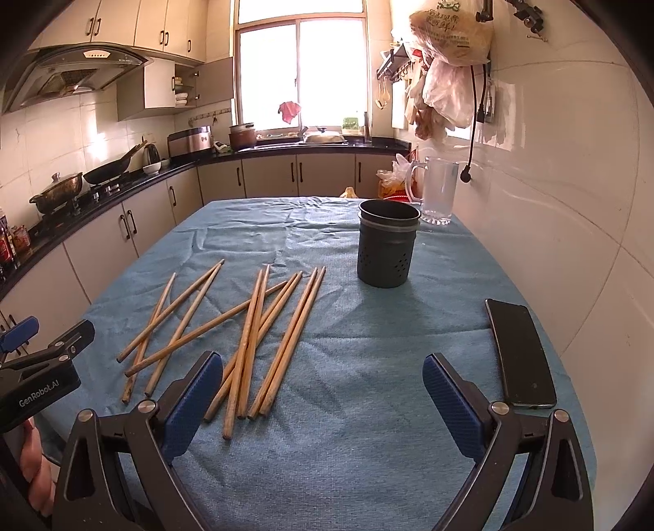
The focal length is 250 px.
If I add a logo on one half, which half makes it overlap the black phone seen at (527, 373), right or left? right
Suppose two grippers wait at opposite side edges of the image. Which one, left or right, has the longer reach to the black phone? left
